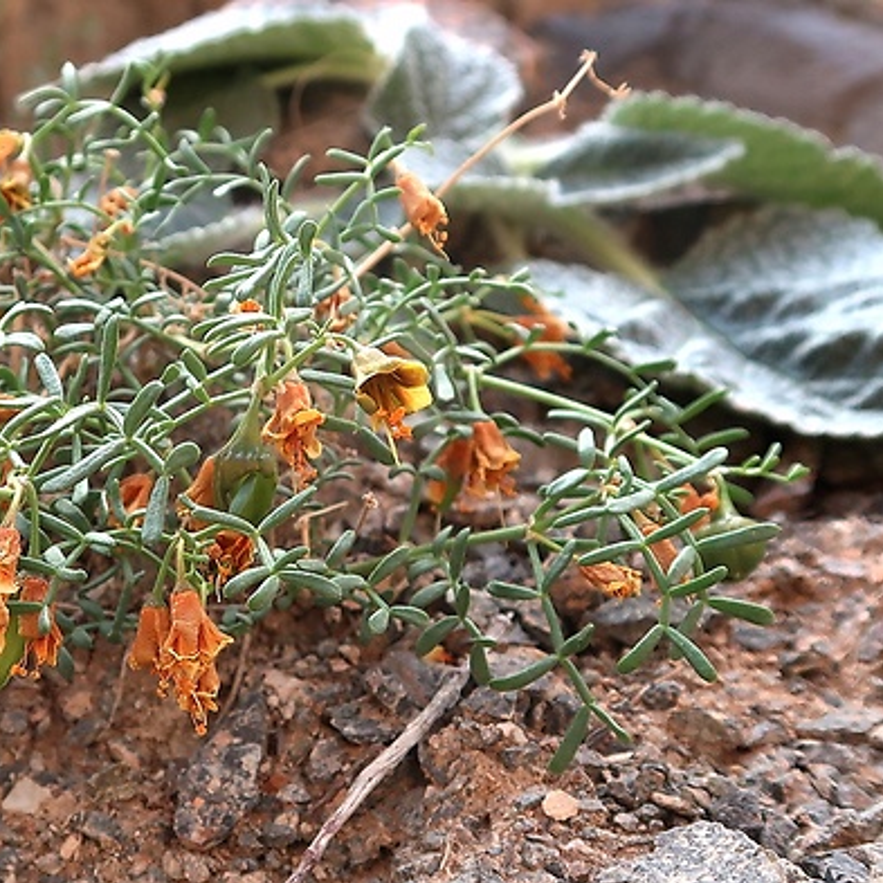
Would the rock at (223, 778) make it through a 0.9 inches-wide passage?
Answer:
yes
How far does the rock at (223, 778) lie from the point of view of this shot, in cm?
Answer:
31.9 centimetres
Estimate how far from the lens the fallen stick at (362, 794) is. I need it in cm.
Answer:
31.2 centimetres
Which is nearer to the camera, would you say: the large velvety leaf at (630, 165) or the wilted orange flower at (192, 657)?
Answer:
the wilted orange flower
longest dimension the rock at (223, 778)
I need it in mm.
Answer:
25 millimetres
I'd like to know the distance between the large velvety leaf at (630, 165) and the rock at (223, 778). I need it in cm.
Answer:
18.9 centimetres
